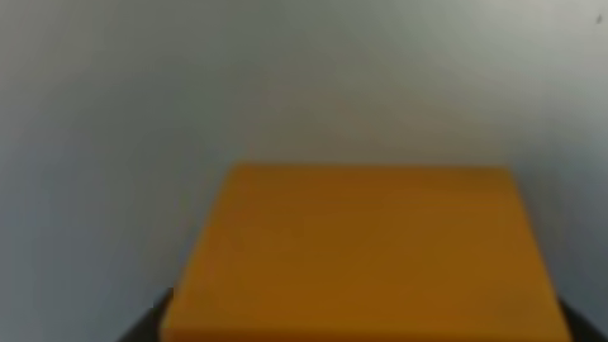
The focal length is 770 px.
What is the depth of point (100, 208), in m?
0.116
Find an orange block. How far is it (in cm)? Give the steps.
Pixel: (364, 291)
Edge pixels: (174, 297), (555, 297)
Apparent size = 555 - 174 = 381 px
True size ~ 3.9 cm
Depth = focal length * true size / apparent size = 770 * 3.9 / 381 = 7.9 cm
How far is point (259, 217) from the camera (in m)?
0.095
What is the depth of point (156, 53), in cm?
10.5
